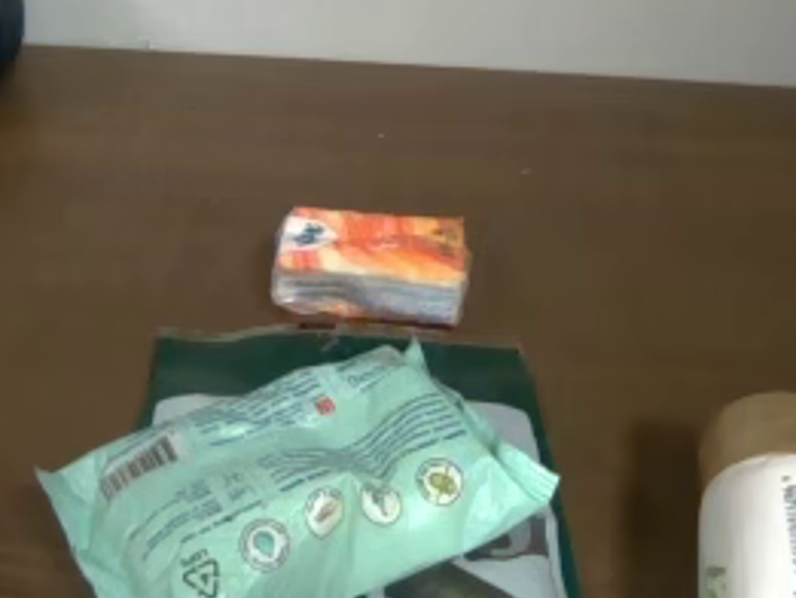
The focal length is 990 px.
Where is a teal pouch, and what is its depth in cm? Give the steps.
Location: (282, 501)
Edge pixels: (88, 579), (486, 424)
Span in the image = sqrt((486 - 88)^2 + (579 - 424)^2) = 427 px
Physical span: about 11.6 cm
Depth = focal length * physical span / span in the image = 990 * 11.6 / 427 = 26.9 cm
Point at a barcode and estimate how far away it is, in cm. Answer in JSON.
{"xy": [160, 456], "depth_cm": 27.9}
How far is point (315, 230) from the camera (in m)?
0.413
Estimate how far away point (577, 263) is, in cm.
43.4
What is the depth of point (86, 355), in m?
0.378
